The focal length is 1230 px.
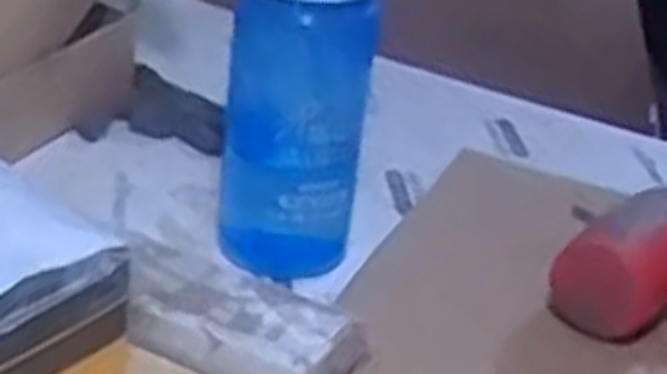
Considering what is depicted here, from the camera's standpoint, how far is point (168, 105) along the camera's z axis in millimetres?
1176

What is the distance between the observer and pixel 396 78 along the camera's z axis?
126.7cm

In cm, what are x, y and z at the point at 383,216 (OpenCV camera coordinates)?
(4.3, 2.6, 107.0)

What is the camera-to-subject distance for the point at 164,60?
4.338 ft

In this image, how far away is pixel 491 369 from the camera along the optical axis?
94.0 centimetres

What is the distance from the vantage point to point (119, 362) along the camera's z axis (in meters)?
0.767

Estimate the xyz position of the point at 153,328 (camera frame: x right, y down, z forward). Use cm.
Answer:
(-11.9, 9.3, 80.4)

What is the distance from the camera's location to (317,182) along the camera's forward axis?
92.2 cm

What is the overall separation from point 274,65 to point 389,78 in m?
0.390

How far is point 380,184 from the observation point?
1127mm

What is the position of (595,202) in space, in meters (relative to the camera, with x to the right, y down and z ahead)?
(0.241, 0.015, 1.155)

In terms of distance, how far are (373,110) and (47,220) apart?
56.0 cm

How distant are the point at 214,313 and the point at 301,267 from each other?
0.173m

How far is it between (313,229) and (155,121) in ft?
0.898

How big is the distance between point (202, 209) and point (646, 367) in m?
0.374

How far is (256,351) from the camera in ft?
2.574

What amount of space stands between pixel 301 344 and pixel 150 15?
0.712m

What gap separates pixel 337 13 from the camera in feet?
2.784
